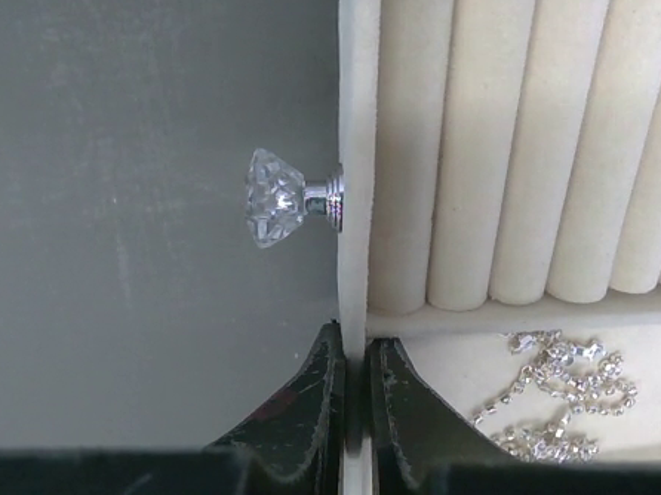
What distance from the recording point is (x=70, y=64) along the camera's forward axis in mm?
189

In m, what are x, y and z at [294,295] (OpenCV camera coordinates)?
(-0.015, 0.020, 0.240)

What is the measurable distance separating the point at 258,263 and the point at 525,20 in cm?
13.3

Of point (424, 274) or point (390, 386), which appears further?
point (424, 274)

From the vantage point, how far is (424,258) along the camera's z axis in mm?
173

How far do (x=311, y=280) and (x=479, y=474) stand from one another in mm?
206

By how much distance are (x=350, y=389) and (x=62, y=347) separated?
17.5 centimetres

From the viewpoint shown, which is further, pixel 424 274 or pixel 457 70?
pixel 424 274

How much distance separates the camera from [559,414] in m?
0.225

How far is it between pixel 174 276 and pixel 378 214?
0.101 meters

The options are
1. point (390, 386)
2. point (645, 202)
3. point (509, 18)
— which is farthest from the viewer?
point (645, 202)

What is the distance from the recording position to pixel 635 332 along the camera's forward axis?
20.9cm

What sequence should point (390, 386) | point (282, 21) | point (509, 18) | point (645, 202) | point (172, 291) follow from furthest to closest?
1. point (172, 291)
2. point (282, 21)
3. point (645, 202)
4. point (509, 18)
5. point (390, 386)

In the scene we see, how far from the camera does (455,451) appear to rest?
0.239 feet

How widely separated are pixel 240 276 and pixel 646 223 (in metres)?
0.147

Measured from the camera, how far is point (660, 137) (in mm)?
161

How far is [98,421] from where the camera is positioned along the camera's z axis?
25.4 cm

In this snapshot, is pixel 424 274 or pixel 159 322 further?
pixel 159 322

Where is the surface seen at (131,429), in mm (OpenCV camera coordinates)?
(-87, 79, 259)

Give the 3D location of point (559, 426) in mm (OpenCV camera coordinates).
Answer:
(93, 73, 228)

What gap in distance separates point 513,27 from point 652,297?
0.103 m

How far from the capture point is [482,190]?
0.536 ft

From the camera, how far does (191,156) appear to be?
0.683 ft
